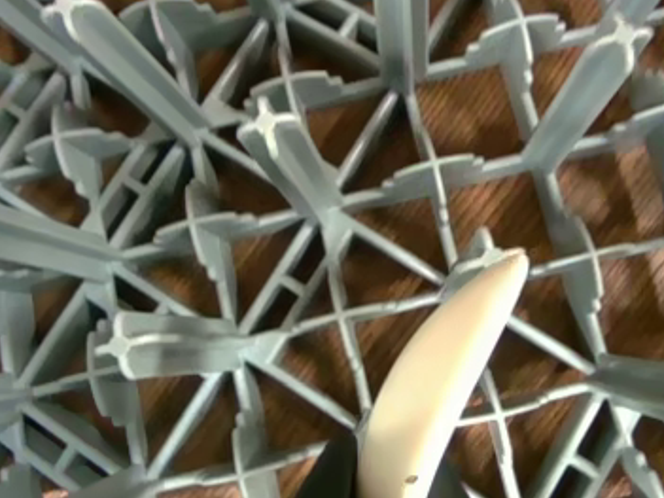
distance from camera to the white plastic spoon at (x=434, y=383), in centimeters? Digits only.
8
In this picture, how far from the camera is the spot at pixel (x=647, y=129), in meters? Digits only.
0.19
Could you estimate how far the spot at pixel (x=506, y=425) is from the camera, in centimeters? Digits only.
19
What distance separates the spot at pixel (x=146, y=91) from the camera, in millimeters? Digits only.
174
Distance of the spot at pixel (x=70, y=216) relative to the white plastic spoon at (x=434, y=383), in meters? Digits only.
0.18
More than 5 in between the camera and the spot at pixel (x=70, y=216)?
yes
